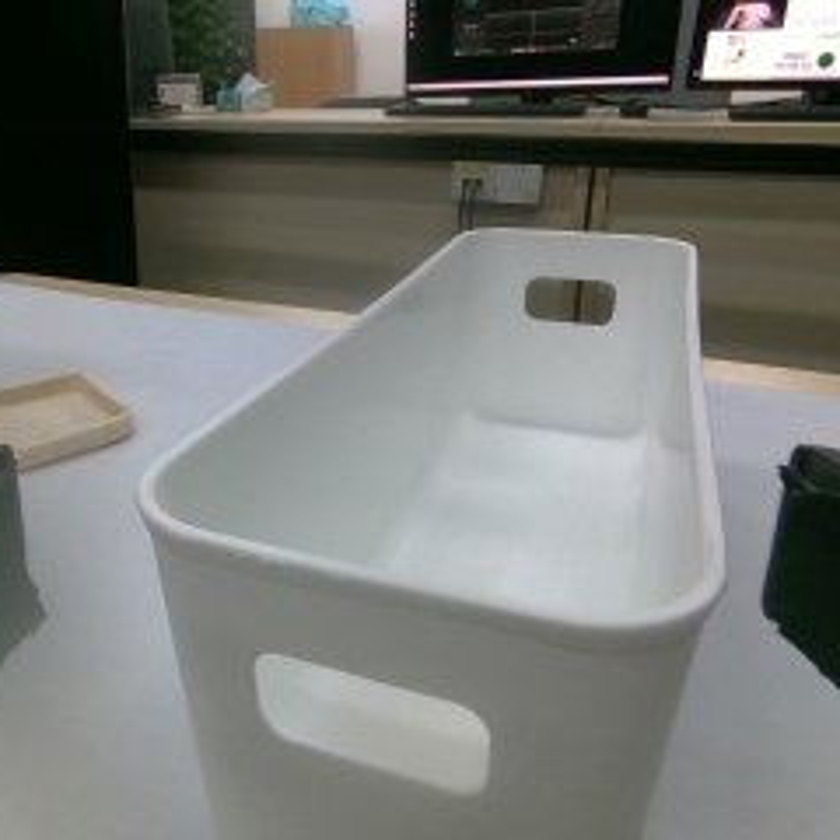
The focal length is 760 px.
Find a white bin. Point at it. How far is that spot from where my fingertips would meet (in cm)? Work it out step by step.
Where the fingertips would meet: pixel (384, 462), depth ≈ 11.2 cm
White bin: pixel (435, 526), depth ≈ 29.5 cm
Forward = object depth - fingertip depth = 29.5 - 11.2 = 18.3 cm
Right of the fingertips ≈ 3.4 cm
Down from the fingertips ≈ 3.6 cm
Total distance = √(forward² + right² + down²) = √(18.3² + 3.4² + 3.6²) = 19.0 cm
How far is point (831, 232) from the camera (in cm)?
131.9
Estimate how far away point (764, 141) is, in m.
0.99
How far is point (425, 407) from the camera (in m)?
0.31
